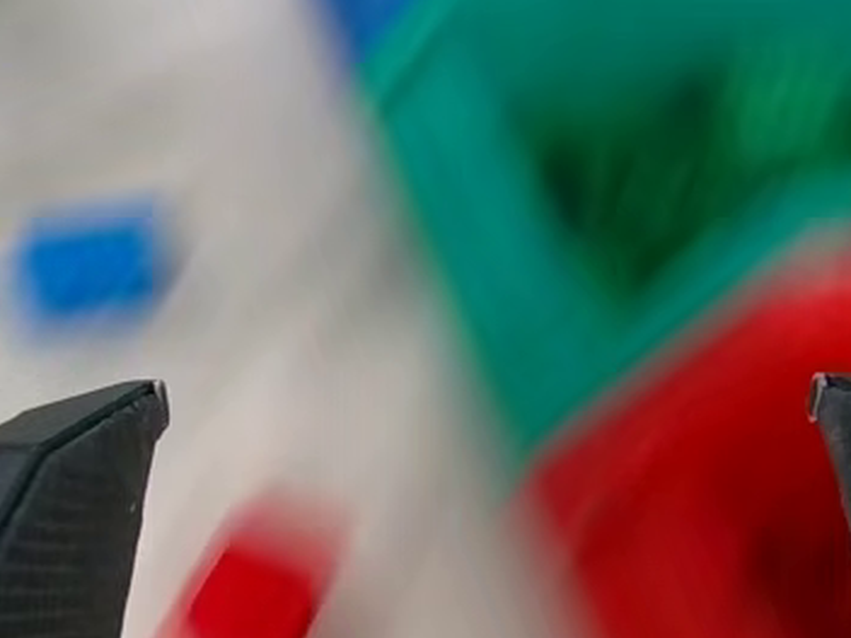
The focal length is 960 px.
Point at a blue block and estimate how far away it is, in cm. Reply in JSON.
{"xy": [83, 262], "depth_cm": 23.5}
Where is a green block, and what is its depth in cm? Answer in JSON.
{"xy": [721, 97], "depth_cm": 27.2}
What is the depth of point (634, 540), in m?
0.175
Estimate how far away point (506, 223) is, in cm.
20.9
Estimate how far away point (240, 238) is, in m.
0.265
